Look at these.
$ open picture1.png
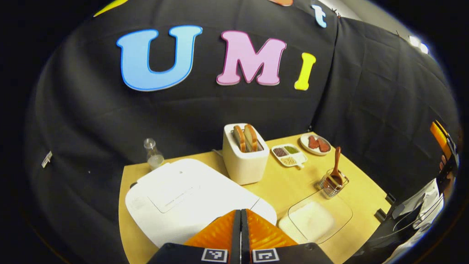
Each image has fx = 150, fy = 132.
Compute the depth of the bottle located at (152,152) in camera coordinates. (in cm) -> about 42.2 centimeters
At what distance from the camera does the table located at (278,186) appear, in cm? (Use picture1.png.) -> about 51.9 centimeters
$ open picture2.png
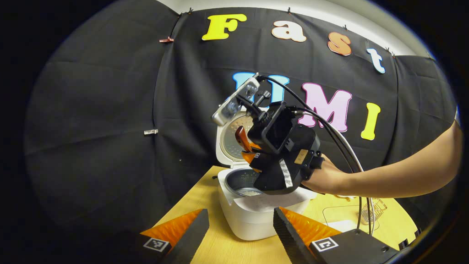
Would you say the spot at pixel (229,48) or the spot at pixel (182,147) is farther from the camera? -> the spot at pixel (182,147)
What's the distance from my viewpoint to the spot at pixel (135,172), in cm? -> about 70.7 centimeters
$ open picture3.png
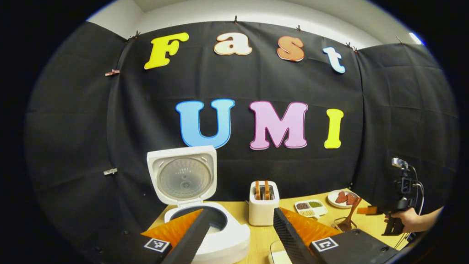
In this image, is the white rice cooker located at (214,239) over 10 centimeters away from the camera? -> yes
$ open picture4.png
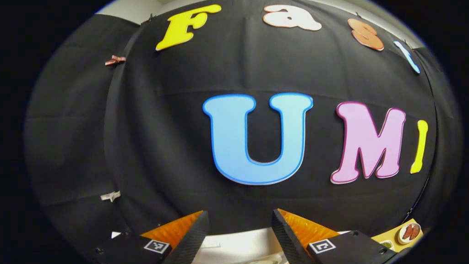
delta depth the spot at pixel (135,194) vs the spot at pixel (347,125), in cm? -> about 15.1 centimeters
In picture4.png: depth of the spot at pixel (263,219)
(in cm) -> about 40.2 centimeters
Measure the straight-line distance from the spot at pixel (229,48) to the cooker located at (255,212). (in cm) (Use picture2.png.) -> about 93.7 centimeters
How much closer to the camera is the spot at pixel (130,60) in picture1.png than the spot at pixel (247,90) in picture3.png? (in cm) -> 41.6 centimeters
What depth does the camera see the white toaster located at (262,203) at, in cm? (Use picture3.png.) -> about 51.5 centimeters
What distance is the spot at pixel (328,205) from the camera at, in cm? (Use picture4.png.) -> about 35.5 centimeters
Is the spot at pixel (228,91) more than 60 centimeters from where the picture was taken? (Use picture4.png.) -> no
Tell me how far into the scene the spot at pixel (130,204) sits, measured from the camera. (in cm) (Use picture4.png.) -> about 48.4 centimeters
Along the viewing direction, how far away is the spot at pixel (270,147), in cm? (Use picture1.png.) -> about 77.7 centimeters
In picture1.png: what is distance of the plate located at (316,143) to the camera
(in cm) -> about 82.2 centimeters
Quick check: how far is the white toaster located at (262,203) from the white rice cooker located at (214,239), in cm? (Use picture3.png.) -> about 28.9 centimeters
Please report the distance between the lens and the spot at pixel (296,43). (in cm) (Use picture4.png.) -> about 35.6 centimeters
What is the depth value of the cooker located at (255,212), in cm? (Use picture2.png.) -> about 27.8 centimeters
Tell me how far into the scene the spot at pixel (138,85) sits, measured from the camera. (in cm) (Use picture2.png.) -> about 69.4 centimeters
